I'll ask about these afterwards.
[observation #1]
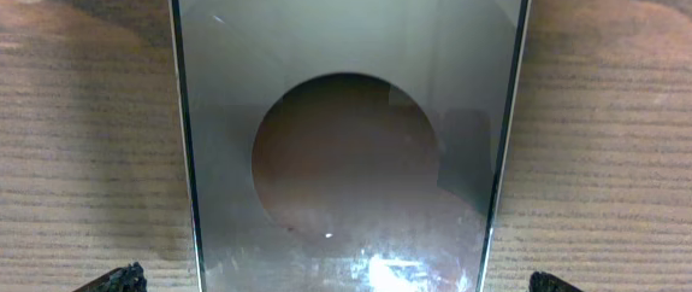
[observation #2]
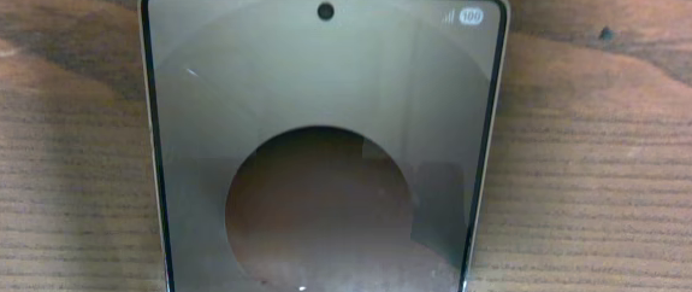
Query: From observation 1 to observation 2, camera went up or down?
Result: Up
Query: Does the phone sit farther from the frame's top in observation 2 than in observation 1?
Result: Yes
